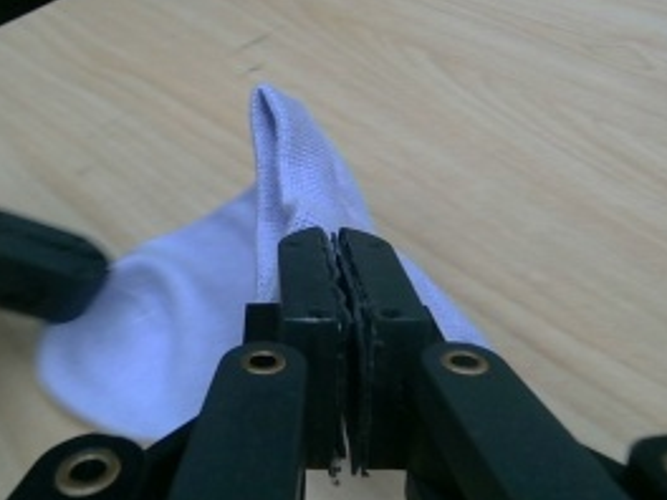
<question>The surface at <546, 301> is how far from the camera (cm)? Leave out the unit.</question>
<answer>18.3</answer>
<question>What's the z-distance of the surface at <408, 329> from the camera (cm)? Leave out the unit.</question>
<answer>7.8</answer>
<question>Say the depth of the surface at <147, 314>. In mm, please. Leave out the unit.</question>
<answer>180</answer>
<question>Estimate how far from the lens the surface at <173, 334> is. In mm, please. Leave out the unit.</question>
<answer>172</answer>
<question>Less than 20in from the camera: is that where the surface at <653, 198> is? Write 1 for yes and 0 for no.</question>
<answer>1</answer>
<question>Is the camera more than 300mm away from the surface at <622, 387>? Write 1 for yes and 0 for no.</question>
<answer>0</answer>
